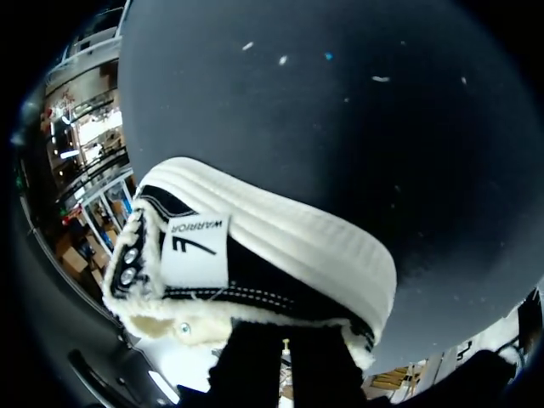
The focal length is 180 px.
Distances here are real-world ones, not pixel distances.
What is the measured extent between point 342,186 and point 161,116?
176 millimetres

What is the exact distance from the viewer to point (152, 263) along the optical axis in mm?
69

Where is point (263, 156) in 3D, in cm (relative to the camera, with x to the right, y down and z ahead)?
(-1.0, -3.1, 8.6)

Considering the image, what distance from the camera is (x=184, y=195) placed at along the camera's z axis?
9.6 centimetres

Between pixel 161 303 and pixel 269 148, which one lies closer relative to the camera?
pixel 161 303

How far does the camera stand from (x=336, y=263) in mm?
67

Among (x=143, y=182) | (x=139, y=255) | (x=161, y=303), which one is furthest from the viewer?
(x=143, y=182)

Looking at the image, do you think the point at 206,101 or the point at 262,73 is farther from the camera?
the point at 206,101

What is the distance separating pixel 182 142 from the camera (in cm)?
12.3

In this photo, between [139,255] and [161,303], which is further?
[139,255]

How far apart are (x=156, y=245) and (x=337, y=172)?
3.84 inches

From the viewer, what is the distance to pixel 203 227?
0.253 feet

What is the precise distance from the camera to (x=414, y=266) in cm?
6.8

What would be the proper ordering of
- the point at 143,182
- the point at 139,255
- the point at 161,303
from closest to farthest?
the point at 161,303 → the point at 139,255 → the point at 143,182

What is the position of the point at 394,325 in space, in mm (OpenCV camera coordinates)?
(85, 82, 97)

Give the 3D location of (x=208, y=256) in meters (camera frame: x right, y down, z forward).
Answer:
(-0.032, 0.016, 0.070)

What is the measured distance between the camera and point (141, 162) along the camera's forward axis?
0.789 feet

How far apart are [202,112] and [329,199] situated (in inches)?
3.76

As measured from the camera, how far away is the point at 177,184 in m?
0.102

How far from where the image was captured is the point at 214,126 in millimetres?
93

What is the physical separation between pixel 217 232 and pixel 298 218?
1.47 inches

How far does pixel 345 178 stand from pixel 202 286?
73 mm

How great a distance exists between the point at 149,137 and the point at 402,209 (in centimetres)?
26.5
